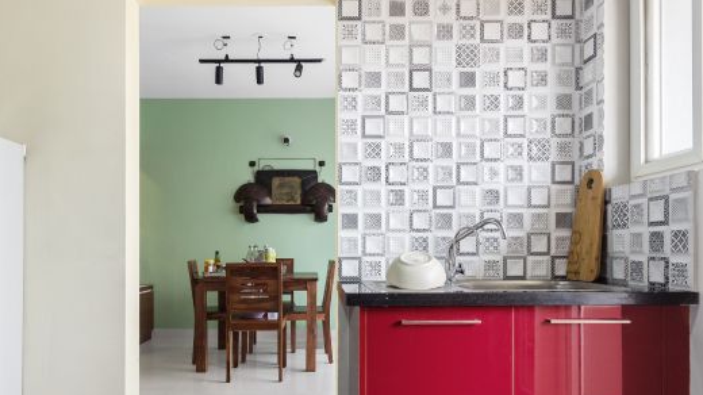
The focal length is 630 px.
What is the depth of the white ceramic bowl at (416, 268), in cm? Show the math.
Edges: (386, 272), (446, 272)
Real span ≈ 20.5 cm
Span in pixels = 446 − 386 = 60 px
Depth = focal length × real span ÷ span in pixels = 630 × 20.5 ÷ 60 = 215.2 cm
